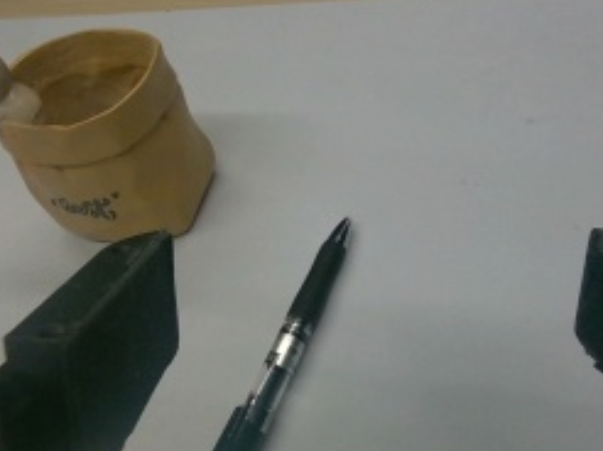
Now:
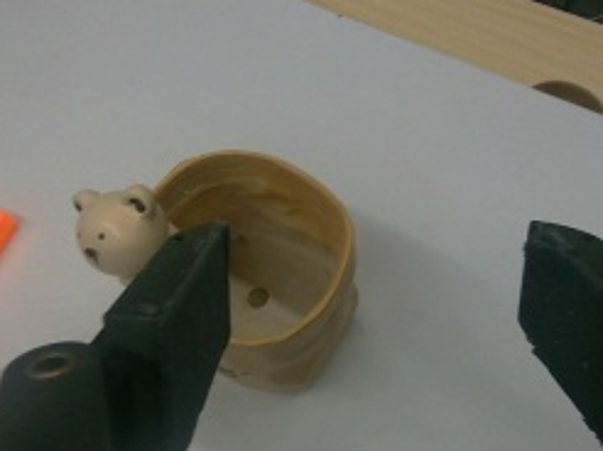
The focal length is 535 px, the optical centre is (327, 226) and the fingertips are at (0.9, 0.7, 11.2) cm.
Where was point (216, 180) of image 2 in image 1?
[58, 71]
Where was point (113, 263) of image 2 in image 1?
out of view
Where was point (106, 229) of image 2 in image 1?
out of view
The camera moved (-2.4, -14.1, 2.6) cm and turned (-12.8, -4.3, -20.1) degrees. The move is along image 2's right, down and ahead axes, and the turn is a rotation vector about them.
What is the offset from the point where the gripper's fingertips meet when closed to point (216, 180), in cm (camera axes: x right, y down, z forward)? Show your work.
In image 1: (58, 71)
Lens distortion: small
Without the rotation = (58, 71) rotated by (12.8, 4.3, 20.1) degrees = (174, -147)
Parallax in y = -147 - 180 = -327 px
Pixels from centre = -147 - 226 = -373 px
Depth = (focal length * move down - pixels from centre * move ahead) / parallax = (535 * (-14.1) - (-373) * 2.6) / (-327) = (-7543.5 - (-969.8)) / (-327) = -6573.7 / (-327) = 20.1 cm
Right of the camera = (x - centre x) * depth / focal length = (216 - 327) * 20.1 / 535 = -4.2 cm
Down from the camera = (y - centre y) * depth / focal length = (180 - 226) * 20.1 / 535 = -1.7 cm
From the fingertips = (right, down, depth) - fingertips = (-4.2, -1.7, 20.1) - (0.9, 0.7, 11.2) = (-5.1, -2.4, 8.9) cm
Would the fingertips close on that exact spot? no
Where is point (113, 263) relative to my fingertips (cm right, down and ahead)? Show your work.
In image 1: out of view, so can't triangulate
Depth: about 15.5 cm
Right of the camera = (x - centre x) * depth / focal length = (113 - 327) * 15.5 / 535 = -6.2 cm
Down from the camera = (y - centre y) * depth / focal length = (263 - 226) * 15.5 / 535 = 1.1 cm
From the fingertips = (right, down, depth) - fingertips = (-6.2, 1.1, 15.5) - (0.9, 0.7, 11.2) = (-7.1, 0.4, 4.3) cm
Would the fingertips close on that exact spot? no
